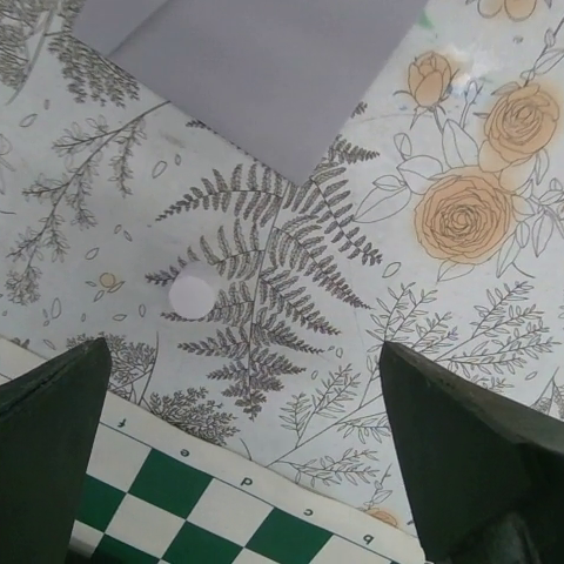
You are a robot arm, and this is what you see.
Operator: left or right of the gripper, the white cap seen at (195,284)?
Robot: Left, no doubt.
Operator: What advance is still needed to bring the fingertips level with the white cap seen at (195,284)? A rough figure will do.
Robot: Still 5 cm.
